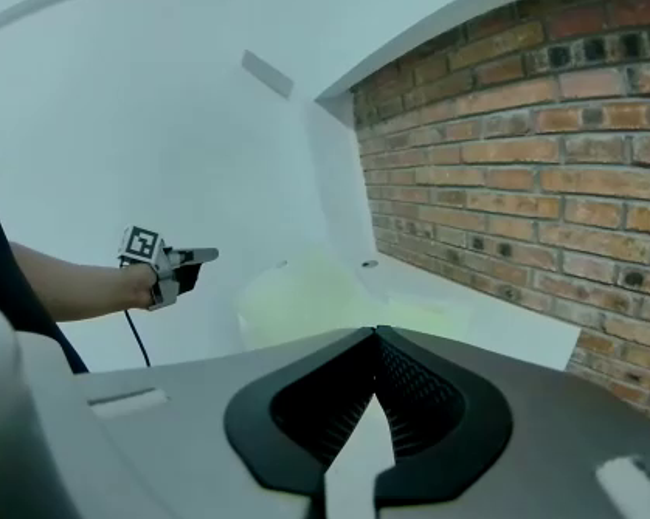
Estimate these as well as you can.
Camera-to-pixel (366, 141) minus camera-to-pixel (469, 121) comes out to 389 mm.
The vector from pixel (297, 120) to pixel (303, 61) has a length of 222 mm.
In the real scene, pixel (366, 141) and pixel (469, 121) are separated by 446 mm, point to point.
